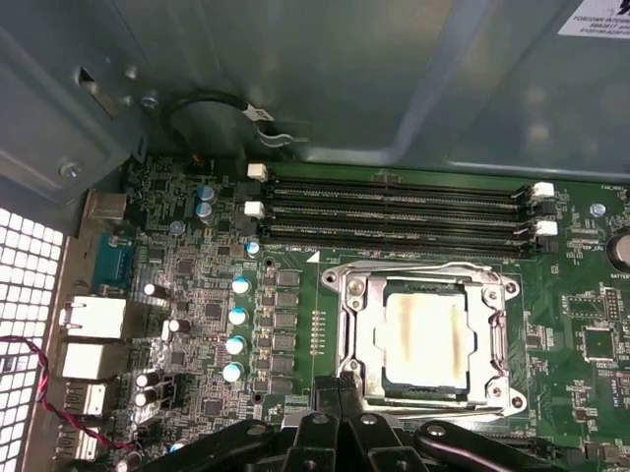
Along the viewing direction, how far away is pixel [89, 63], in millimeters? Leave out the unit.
126
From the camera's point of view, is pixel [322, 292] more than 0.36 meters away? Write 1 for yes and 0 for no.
0
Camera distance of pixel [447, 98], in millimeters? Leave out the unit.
156
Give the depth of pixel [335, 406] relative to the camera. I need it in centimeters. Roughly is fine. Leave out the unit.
13
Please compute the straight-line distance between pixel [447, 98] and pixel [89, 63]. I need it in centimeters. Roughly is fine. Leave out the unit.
13
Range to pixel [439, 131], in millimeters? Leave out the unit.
180
